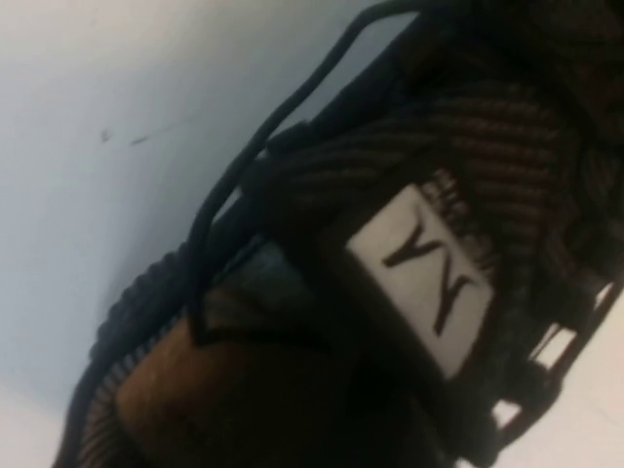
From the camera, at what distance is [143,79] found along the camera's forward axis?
0.610 feet

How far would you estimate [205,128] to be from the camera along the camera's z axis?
0.615ft

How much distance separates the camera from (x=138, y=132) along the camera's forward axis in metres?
0.19

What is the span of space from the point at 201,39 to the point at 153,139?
1.37 inches

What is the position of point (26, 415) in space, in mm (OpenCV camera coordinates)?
(-97, 61, 207)

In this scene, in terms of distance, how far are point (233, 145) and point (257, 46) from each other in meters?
0.03

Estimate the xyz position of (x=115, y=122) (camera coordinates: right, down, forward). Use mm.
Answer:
(-60, -38, 189)

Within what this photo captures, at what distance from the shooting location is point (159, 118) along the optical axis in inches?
7.39

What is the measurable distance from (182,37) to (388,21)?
0.208 ft

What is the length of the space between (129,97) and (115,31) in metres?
0.02

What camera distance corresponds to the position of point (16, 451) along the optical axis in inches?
8.27

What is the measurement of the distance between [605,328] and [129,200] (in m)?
0.16

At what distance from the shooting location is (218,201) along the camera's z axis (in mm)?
191

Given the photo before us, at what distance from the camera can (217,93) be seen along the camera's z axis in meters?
0.18

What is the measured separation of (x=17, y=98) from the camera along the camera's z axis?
18.9 centimetres

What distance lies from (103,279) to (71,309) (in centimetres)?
1.6

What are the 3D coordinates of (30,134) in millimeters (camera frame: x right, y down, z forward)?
(-88, -34, 190)

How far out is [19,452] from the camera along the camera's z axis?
21.0cm
